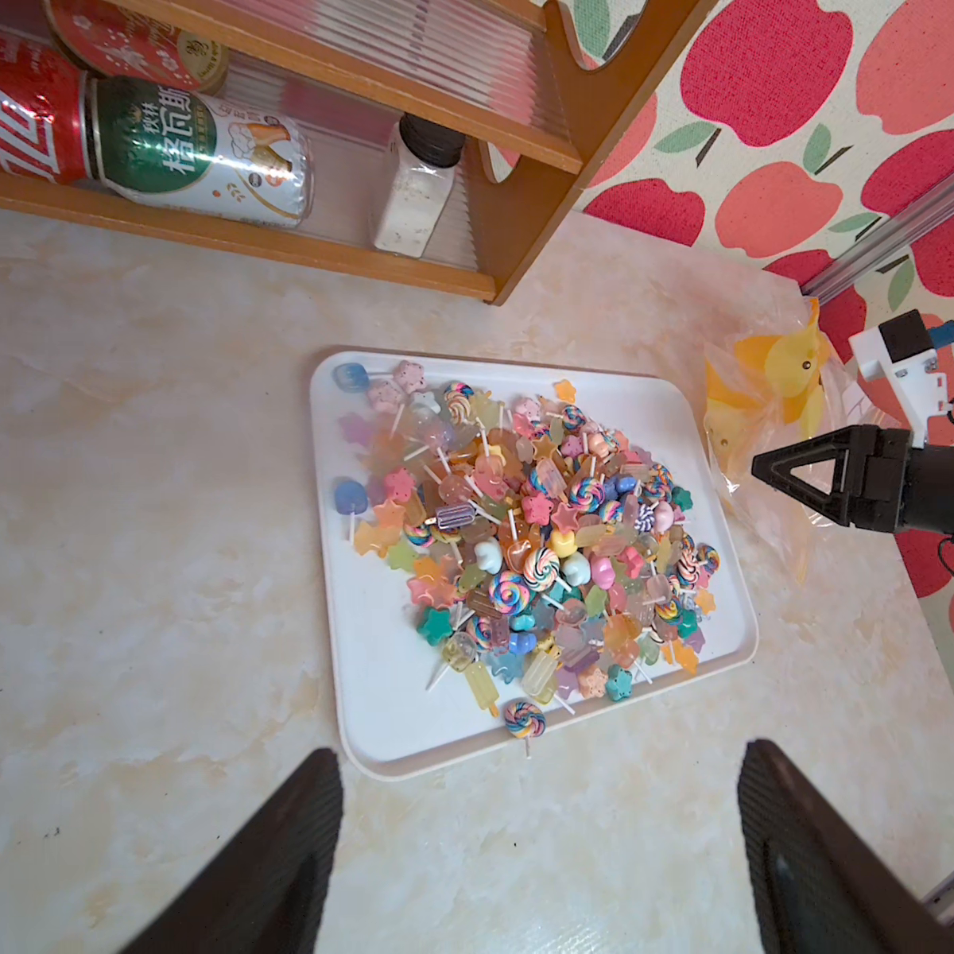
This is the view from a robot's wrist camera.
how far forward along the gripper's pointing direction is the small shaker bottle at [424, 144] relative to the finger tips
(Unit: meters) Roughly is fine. 0.33 m
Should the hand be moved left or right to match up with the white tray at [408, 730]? left
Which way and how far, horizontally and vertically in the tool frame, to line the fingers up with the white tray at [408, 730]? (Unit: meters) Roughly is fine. left: 0.08 m and down: 0.20 m
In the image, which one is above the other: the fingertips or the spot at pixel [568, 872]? the fingertips
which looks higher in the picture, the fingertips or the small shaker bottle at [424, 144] the small shaker bottle at [424, 144]
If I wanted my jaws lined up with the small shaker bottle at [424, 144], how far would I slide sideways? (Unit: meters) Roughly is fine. left: 0.07 m
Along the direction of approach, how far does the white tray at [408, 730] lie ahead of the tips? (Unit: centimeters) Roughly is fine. 16 cm
